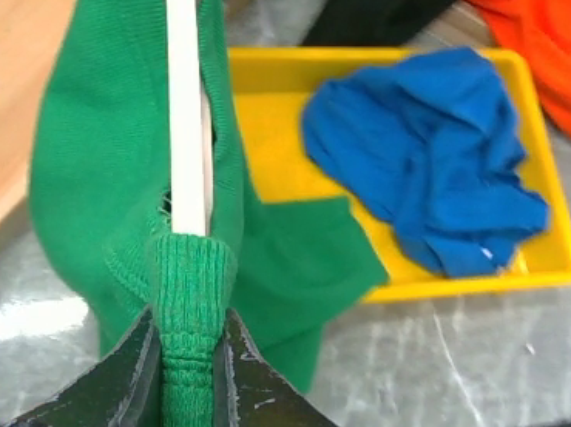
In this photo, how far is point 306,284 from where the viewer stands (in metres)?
0.511

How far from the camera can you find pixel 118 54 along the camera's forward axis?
0.586ft

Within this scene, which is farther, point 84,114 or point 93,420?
point 84,114

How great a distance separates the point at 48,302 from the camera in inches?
19.70

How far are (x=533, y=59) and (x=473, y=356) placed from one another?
1.034 ft

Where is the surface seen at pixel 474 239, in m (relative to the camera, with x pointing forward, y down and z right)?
(0.607, 0.026, 0.182)

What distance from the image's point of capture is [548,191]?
2.033 ft

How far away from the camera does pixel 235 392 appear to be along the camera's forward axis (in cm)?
8.9

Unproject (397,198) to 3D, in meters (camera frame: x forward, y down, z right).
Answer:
(0.612, -0.014, 0.109)

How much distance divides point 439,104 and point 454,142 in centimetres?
4.0

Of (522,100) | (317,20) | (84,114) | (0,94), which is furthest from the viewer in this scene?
(522,100)

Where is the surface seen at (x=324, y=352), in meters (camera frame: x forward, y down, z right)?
(0.558, 0.128, 0.036)

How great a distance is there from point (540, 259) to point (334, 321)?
0.727 feet

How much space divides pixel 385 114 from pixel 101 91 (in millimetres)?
458

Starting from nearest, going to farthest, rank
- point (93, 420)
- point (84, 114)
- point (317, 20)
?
point (93, 420) → point (84, 114) → point (317, 20)

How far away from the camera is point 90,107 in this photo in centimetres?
19.3

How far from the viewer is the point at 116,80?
0.602 ft

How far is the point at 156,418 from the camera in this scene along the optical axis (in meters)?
0.077

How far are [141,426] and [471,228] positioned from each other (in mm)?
559

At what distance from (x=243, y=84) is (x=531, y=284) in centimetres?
33.0

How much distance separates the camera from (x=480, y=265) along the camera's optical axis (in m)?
0.595

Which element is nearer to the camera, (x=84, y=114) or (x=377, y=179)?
(x=84, y=114)

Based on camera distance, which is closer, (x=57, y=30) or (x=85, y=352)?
(x=85, y=352)
